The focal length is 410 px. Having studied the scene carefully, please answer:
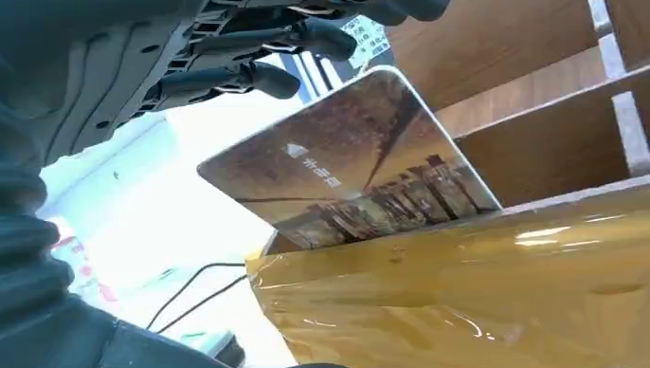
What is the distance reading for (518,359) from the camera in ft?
0.26

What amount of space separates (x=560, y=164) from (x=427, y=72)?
124mm

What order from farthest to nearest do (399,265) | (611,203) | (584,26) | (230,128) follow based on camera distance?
1. (230,128)
2. (584,26)
3. (399,265)
4. (611,203)

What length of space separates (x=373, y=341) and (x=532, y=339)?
3.8cm

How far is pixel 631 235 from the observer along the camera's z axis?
0.198 feet

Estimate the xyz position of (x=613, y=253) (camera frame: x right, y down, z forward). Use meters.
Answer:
(0.047, 0.011, 0.062)

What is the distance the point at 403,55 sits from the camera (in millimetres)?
205

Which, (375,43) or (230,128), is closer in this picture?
(375,43)

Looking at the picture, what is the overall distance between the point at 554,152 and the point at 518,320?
0.04 m

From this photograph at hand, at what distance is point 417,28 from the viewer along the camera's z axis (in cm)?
19.7

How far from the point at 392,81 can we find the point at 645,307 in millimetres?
55

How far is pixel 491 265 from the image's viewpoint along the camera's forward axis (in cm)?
7.5

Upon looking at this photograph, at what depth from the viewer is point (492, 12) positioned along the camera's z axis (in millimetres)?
178

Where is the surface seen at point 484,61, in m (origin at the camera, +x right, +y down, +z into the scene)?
(0.075, -0.057, 0.188)

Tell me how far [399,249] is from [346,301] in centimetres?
2.1

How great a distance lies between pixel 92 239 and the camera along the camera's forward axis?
0.82 meters

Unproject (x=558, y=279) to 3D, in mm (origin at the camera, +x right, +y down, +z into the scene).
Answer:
(41, 17, 69)

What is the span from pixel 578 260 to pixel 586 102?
1.44 inches

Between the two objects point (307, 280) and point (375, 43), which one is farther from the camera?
point (375, 43)

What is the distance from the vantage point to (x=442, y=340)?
0.09 meters

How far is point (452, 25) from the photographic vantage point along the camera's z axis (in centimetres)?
18.9

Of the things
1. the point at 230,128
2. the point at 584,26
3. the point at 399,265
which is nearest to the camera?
the point at 399,265
